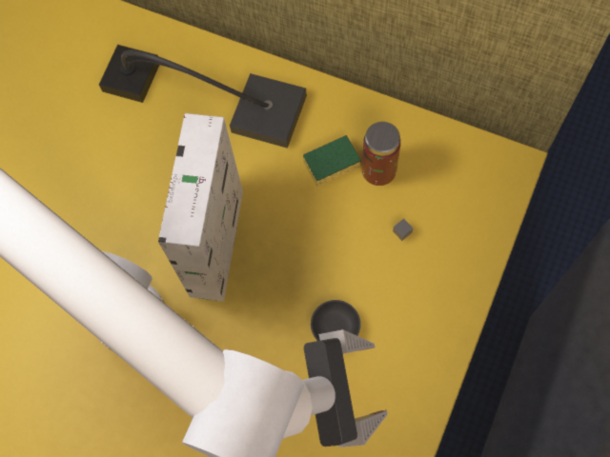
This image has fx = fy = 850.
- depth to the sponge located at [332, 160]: 1.49 metres
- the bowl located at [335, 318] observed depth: 1.41 metres
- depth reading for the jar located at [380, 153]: 1.38 metres
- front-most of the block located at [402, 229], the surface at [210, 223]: the surface at [210, 223]
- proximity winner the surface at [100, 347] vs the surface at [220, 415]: the surface at [220, 415]
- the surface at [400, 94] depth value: 1.75 metres
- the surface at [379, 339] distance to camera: 1.40 metres
